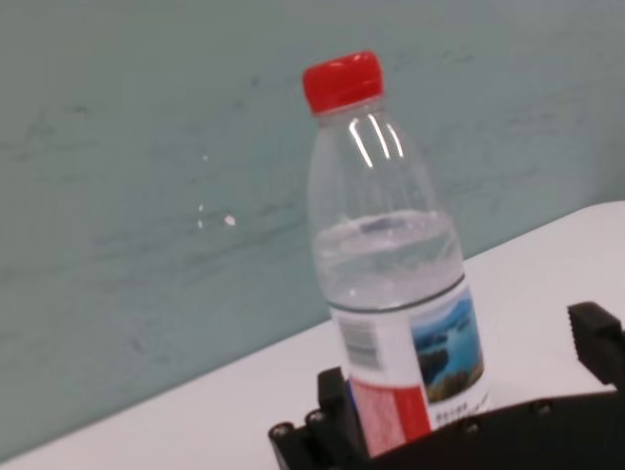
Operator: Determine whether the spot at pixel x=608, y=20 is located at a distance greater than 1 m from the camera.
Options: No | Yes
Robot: No
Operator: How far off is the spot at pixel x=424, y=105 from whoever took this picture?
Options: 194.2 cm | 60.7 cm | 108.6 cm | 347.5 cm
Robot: 60.7 cm
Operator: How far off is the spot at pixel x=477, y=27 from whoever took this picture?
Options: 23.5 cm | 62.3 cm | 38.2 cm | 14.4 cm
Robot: 62.3 cm
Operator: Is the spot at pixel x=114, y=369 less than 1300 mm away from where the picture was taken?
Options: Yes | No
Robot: Yes
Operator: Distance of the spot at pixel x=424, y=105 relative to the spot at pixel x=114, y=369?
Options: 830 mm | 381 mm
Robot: 381 mm
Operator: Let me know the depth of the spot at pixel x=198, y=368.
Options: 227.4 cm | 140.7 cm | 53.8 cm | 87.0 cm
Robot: 53.8 cm
